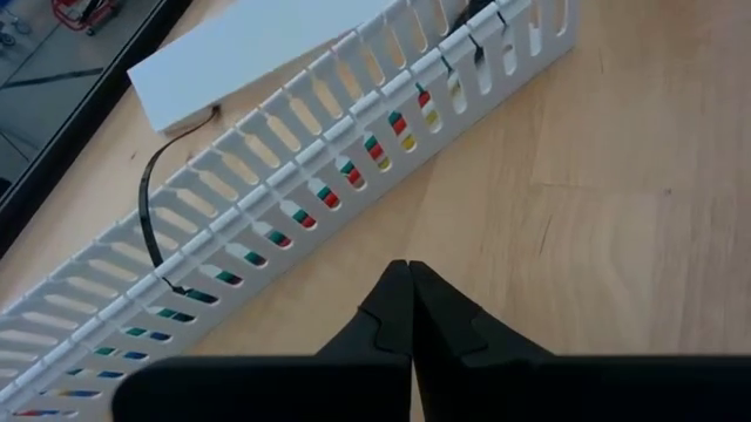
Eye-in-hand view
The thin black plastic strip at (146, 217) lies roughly 5.3 in from the fingertips.
